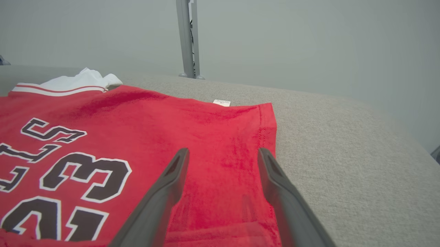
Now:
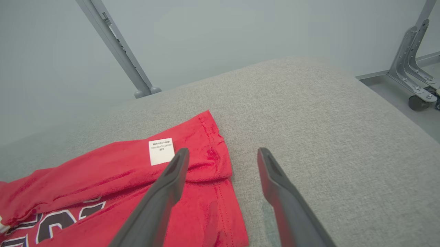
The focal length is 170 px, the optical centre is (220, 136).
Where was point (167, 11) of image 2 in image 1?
[249, 13]
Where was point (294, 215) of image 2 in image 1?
on the gripper
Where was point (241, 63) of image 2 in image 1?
[292, 89]
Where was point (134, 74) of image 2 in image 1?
[188, 57]
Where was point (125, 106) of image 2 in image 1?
[180, 79]
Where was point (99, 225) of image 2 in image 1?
[134, 187]
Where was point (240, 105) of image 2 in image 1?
[310, 126]
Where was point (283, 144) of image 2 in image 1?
[361, 186]
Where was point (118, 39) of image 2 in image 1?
[190, 19]
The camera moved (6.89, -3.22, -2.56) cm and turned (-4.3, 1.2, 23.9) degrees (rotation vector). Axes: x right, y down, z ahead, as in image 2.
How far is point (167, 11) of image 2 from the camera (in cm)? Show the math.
Match in image 1: (249, 13)
Lens distortion: small
Without the rotation = (249, 13) rotated by (4.3, -1.2, -23.9) degrees = (189, -8)
Shift in x = 189 - 167 = 22 px
Pixels from centre = 189 - 220 = -31 px
Depth = (focal length × move right - pixels from centre × move ahead) / shift = (170 × 6.89 - (-31) × (-2.56)) / 22 = (1171.3 - 79.36) / 22 = 1091.94 / 22 = 49.6 cm
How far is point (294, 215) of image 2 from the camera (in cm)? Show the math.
Match in image 1: it moves with the camera, so can't triangulate
Depth ≈ 6.4 cm
